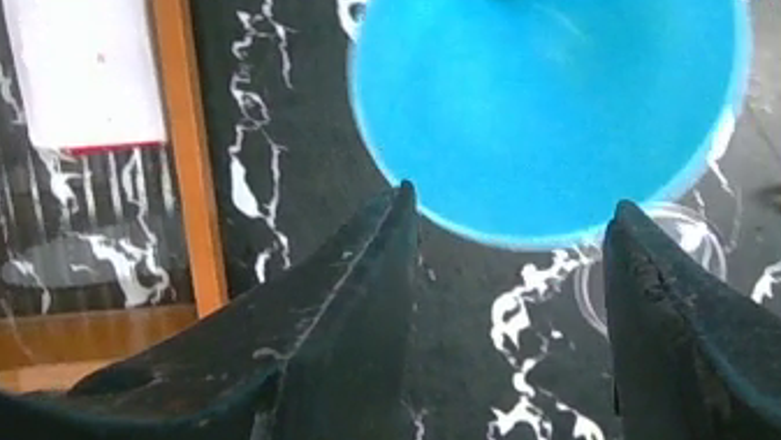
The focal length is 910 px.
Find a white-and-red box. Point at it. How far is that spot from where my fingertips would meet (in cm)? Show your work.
Where the fingertips would meet: pixel (504, 217), depth ≈ 14.9 cm
White-and-red box: pixel (77, 15), depth ≈ 31.5 cm
Forward = object depth - fingertip depth = 31.5 - 14.9 = 16.6 cm
Right of the fingertips ≈ -15.1 cm
Down from the fingertips ≈ -4.9 cm
Total distance = sqrt(forward^2 + right^2 + down^2) = sqrt(16.6^2 + (-15.1)^2 + (-4.9)^2) = 23.0 cm
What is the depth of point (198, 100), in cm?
33.1
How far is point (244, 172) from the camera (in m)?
0.361
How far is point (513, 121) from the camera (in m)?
0.254
